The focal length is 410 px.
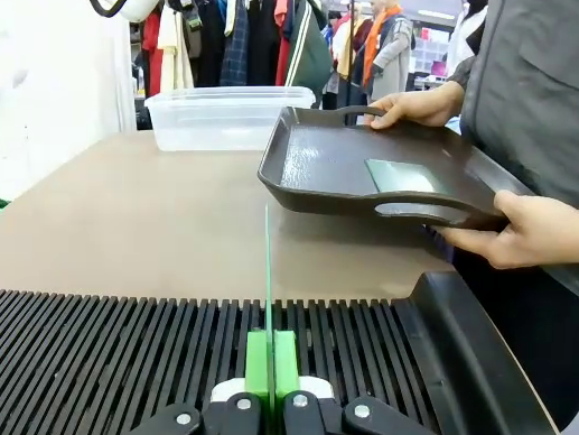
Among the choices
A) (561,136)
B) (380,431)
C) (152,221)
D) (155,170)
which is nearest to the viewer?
(380,431)

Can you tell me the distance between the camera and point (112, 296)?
31.6cm

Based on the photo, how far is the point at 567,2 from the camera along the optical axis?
295 mm

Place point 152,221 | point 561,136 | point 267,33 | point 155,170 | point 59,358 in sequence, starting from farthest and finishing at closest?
point 267,33 > point 155,170 > point 152,221 > point 561,136 > point 59,358

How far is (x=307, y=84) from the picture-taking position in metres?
1.799

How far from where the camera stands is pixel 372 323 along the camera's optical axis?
0.890ft

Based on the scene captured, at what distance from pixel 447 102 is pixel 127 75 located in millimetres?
1997

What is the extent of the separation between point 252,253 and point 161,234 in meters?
0.111

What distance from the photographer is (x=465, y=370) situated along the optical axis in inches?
7.95

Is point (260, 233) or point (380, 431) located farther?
point (260, 233)

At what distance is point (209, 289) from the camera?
335 millimetres

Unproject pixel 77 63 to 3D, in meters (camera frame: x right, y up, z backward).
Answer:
(-1.013, 0.767, -1.680)

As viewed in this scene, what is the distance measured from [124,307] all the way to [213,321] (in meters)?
0.068

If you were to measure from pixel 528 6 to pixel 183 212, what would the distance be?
0.484m

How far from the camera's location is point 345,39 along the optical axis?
3.610 meters

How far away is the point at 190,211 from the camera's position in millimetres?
494

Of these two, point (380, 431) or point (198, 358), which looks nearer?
point (380, 431)

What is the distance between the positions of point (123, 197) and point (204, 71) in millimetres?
1537

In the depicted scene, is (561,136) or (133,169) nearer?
(561,136)

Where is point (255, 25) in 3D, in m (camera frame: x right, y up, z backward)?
(-0.149, 0.915, -1.769)

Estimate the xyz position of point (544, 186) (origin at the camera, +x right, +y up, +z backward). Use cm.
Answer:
(27.9, 3.7, -38.0)

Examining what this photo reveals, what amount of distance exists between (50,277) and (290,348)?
29.8 centimetres

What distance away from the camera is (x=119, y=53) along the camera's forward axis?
6.363ft
